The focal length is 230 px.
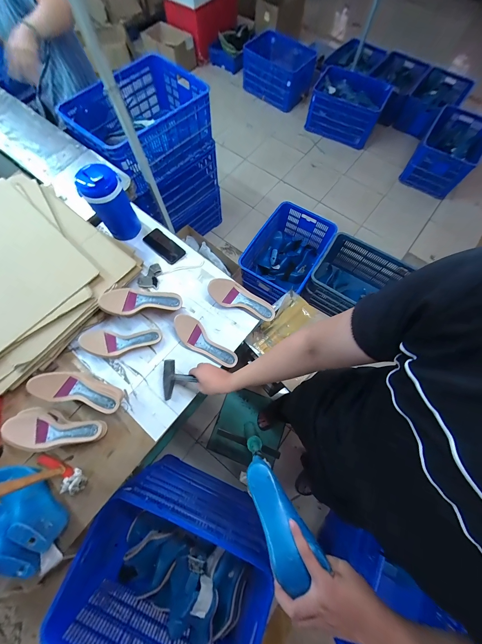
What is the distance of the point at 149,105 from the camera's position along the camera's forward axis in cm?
140.5

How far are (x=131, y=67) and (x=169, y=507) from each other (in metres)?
2.106

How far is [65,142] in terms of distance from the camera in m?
1.099

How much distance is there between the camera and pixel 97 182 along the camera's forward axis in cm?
72.5

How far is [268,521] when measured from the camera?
44.8cm

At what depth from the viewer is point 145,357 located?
0.768 m

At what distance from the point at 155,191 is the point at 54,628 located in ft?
5.483

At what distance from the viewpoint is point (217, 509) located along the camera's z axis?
97.5 cm

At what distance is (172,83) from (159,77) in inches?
3.31

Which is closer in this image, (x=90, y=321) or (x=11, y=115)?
(x=90, y=321)

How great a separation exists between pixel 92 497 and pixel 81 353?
41.9 centimetres

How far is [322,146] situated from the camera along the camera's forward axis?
229.2cm

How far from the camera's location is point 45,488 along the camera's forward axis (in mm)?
643

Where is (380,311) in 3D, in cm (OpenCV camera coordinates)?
(17.7, -1.3, 29.6)

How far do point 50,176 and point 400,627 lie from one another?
1.711 metres

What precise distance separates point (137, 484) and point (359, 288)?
67.72 inches

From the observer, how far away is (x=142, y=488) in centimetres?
87.4

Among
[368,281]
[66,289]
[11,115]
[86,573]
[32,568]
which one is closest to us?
[32,568]

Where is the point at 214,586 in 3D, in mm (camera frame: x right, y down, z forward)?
(-93, 918, 807)

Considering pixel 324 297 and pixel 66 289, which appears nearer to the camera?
pixel 66 289

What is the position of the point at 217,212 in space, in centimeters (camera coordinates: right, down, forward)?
(-18.6, -86.8, 183.7)

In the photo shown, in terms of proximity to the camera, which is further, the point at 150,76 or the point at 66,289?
the point at 150,76

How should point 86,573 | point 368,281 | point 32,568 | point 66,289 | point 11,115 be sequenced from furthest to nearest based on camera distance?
1. point 368,281
2. point 11,115
3. point 86,573
4. point 66,289
5. point 32,568
